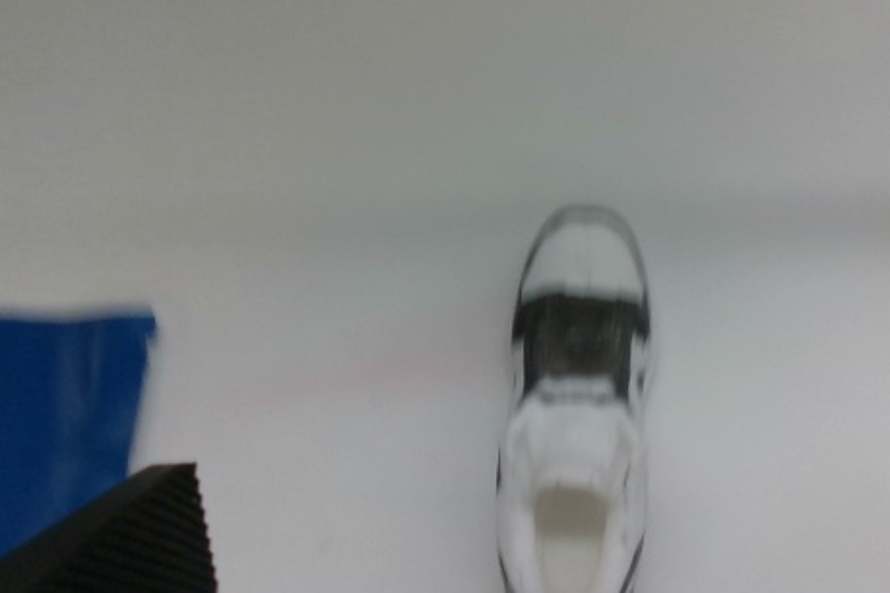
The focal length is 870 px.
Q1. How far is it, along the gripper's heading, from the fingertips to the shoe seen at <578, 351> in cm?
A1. 16.2 cm

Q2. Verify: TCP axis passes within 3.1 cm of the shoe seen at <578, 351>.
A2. No

